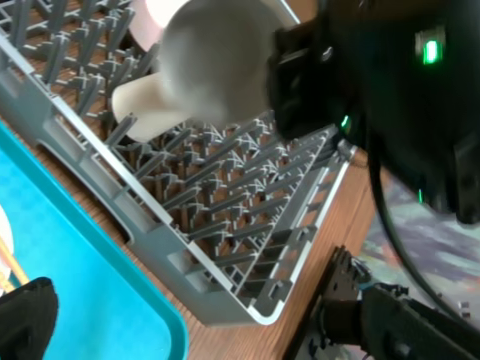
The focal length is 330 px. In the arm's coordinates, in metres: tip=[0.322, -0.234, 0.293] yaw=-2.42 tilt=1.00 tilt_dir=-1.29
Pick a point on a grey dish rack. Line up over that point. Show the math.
Grey dish rack: at (216, 194)
Spot straight below the gripper: (46, 310)
Offset right in the image: about 0.200 m
Offset up in the image: about 0.167 m
Image right, in the arm's axes = (cos(yaw), sin(yaw)) = (cos(-2.42), sin(-2.42)) = (-0.751, -0.661)
Image up, in the arm's axes = (-sin(yaw), cos(yaw)) = (0.661, -0.751)
Move = offset right * image right + offset up * image up = 0.200 * (-0.751, -0.661) + 0.167 * (0.661, -0.751) = (-0.040, -0.258) m
Goal = tip + move = (0.322, -0.234) + (-0.040, -0.258) = (0.282, -0.492) m
Distance to move = sqrt((-0.040)^2 + (-0.258)^2) = 0.261 m
Lined up already (within 0.02 m)? 0.261 >= 0.02, so no
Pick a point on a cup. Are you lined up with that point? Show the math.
Cup: at (205, 88)
Spot straight below the gripper: (46, 310)
Offset right in the image: about 0.078 m
Offset up in the image: about 0.199 m
Image right, in the arm's axes = (cos(yaw), sin(yaw)) = (cos(-2.42), sin(-2.42)) = (-0.751, -0.661)
Image up, in the arm's axes = (-sin(yaw), cos(yaw)) = (0.661, -0.751)
Move = offset right * image right + offset up * image up = 0.078 * (-0.751, -0.661) + 0.199 * (0.661, -0.751) = (0.073, -0.201) m
Goal = tip + move = (0.322, -0.234) + (0.073, -0.201) = (0.395, -0.435) m
Distance to move = sqrt(0.073^2 + (-0.201)^2) = 0.214 m
Lined up (within 0.02 m)? 0.214 >= 0.02, so no
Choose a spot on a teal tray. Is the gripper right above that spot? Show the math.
Teal tray: at (118, 324)
Spot straight below the gripper: (46, 310)
Offset right in the image: about 0.077 m
Offset up in the image: about -0.012 m
Image right, in the arm's axes = (cos(yaw), sin(yaw)) = (cos(-2.42), sin(-2.42)) = (-0.751, -0.661)
Image up, in the arm's axes = (-sin(yaw), cos(yaw)) = (0.661, -0.751)
Move = offset right * image right + offset up * image up = 0.077 * (-0.751, -0.661) + (-0.012) * (0.661, -0.751) = (-0.066, -0.042) m
Goal = tip + move = (0.322, -0.234) + (-0.066, -0.042) = (0.256, -0.276) m
Distance to move = sqrt((-0.066)^2 + (-0.042)^2) = 0.078 m
Lined up (within 0.02 m)? 0.078 >= 0.02, so no
